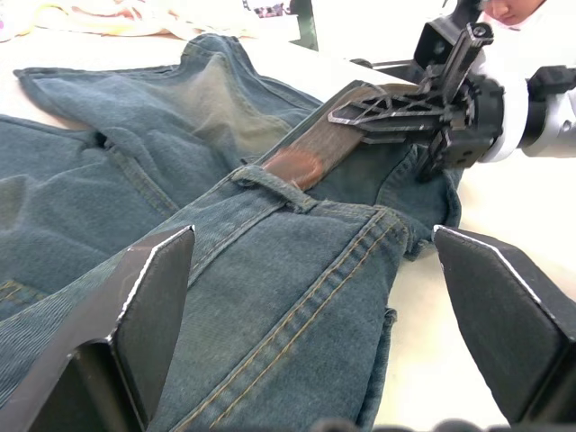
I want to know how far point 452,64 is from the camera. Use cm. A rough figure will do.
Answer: 22 cm
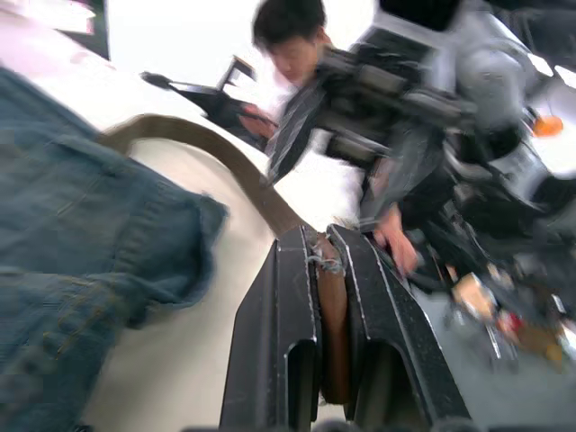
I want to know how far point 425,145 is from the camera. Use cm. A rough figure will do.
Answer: 16 cm
